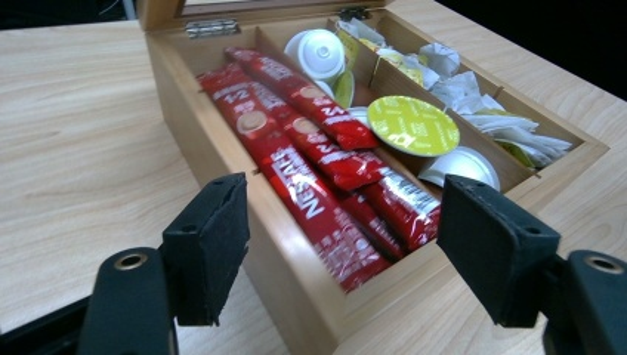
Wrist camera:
Prompt: Are the camera and the point at (x=164, y=215) separated by more than 30 centimetres? (yes/no)
Response: No

Prompt: In three-dimensional space, how far apart are the point at (x=164, y=215) and the point at (x=281, y=74)?
Response: I'd say 12.0 centimetres.

Prompt: Tell me the distance between the camera and the point at (x=339, y=235).
Response: Roughly 13.6 centimetres from the viewpoint.

Prompt: Straight-line distance, the point at (x=342, y=324) to the point at (x=339, y=235)?
Response: It comes to 3.7 centimetres.

Prompt: Let me know the depth of the point at (x=124, y=204).
Response: Maybe 21.2 centimetres.

